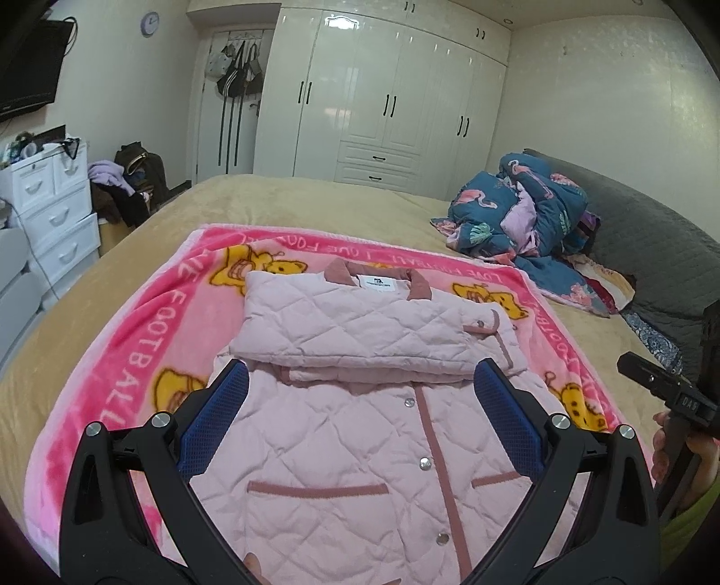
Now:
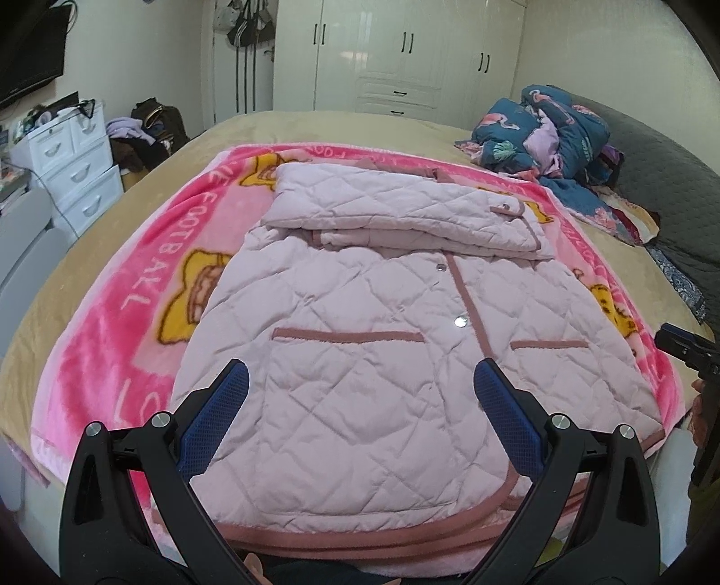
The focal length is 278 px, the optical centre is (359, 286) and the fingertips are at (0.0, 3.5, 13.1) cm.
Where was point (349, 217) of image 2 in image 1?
[318, 357]
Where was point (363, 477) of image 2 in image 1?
out of view
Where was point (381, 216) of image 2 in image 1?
[350, 356]
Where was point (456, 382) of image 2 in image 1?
[416, 529]
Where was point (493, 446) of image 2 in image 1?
[447, 573]
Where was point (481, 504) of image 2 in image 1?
out of view
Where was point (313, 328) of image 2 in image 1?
[285, 484]
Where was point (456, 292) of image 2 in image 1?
[422, 433]
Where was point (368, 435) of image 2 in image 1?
[338, 576]
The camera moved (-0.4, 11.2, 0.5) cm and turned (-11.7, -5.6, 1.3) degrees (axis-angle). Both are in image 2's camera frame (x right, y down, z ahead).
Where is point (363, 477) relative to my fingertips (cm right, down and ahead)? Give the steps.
Match in image 1: out of view, so can't triangulate
Estimated depth ≈ 16.0 cm
Right of the camera ≈ 0.3 cm
Down from the camera ≈ 13.3 cm
Offset = (right, down, depth) - fingertips = (0.3, 13.3, 16.0) - (0.0, 3.5, 13.1) = (0.3, 9.8, 2.9) cm
Between the fingers? no
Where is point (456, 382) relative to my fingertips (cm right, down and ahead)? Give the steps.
Match in image 1: (416, 529)
Lens distortion: too large to triangulate
Estimated depth ≈ 23.1 cm
Right of the camera ≈ 8.8 cm
Down from the camera ≈ 8.7 cm
Offset = (right, down, depth) - fingertips = (8.8, 8.7, 23.1) - (0.0, 3.5, 13.1) = (8.8, 5.2, 10.0) cm
Between the fingers? no
